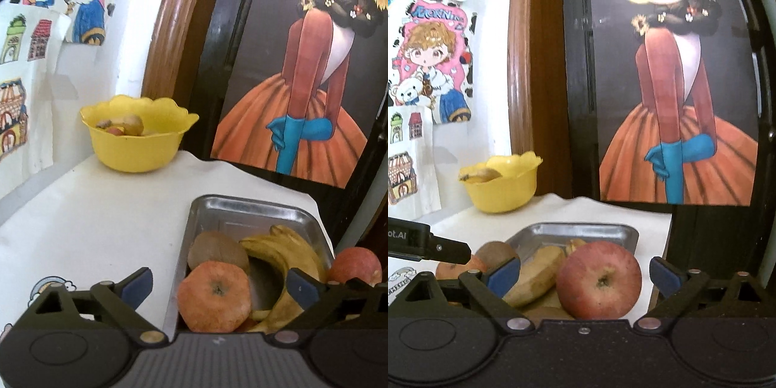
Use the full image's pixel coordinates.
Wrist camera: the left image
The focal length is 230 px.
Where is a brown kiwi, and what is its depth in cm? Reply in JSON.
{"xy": [218, 250], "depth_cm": 23.1}
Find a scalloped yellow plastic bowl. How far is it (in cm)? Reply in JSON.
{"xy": [138, 148], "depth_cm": 33.8}
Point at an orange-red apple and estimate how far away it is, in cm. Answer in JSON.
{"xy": [214, 296], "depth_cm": 17.3}
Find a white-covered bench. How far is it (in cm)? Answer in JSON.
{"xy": [95, 223], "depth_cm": 27.6}
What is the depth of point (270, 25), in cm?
52.5
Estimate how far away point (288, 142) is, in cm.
77.5
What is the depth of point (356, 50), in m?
0.560
